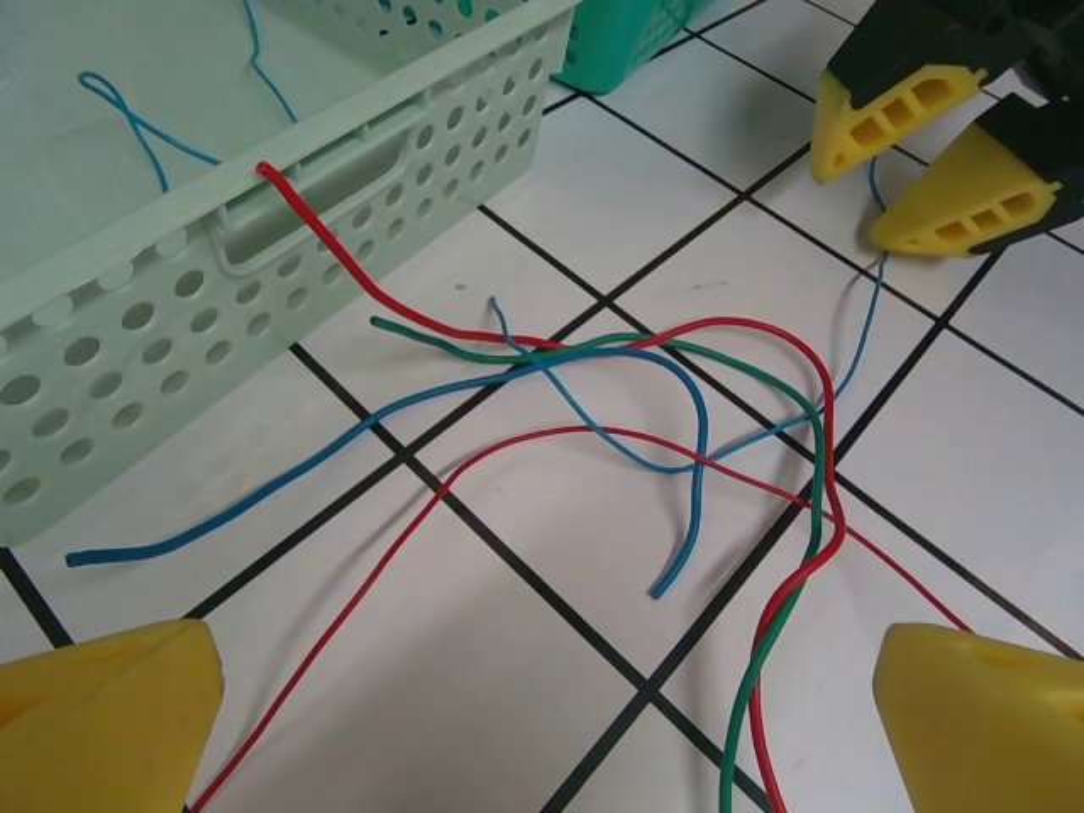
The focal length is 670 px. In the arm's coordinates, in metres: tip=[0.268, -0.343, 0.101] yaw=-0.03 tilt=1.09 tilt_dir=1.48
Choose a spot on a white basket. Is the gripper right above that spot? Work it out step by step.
White basket: pixel (144, 297)
Going straight down, the gripper lands at: (499, 757)
Error right in the image ≈ -0.095 m
Error up in the image ≈ 0.088 m
Image right, in the arm's axes = (cos(yaw), sin(yaw)) = (cos(-0.03), sin(-0.03)) = (1.000, -0.030)
Image up, in the arm's axes = (-sin(yaw), cos(yaw)) = (0.030, 1.000)
Move = error right * image right + error up * image up = -0.095 * (1.000, -0.030) + 0.088 * (0.030, 1.000) = (-0.092, 0.091) m
Goal = tip + move = (0.268, -0.343) + (-0.092, 0.091) = (0.176, -0.252) m
Distance to move = sqrt((-0.092)^2 + 0.091^2) = 0.129 m
Lined up (within 0.02 m)? 0.129 >= 0.02, so no
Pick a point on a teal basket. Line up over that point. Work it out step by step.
Teal basket: pixel (619, 34)
Going straight down, the gripper lands at: (499, 757)
Error right in the image ≈ 0.037 m
Error up in the image ≈ 0.285 m
Image right, in the arm's axes = (cos(yaw), sin(yaw)) = (cos(-0.03), sin(-0.03)) = (1.000, -0.030)
Image up, in the arm's axes = (-sin(yaw), cos(yaw)) = (0.030, 1.000)
Move = error right * image right + error up * image up = 0.037 * (1.000, -0.030) + 0.285 * (0.030, 1.000) = (0.046, 0.284) m
Goal = tip + move = (0.268, -0.343) + (0.046, 0.284) = (0.314, -0.059) m
Distance to move = sqrt(0.046^2 + 0.284^2) = 0.288 m
Lined up to begin with (within 0.02 m)? 0.288 >= 0.02, so no
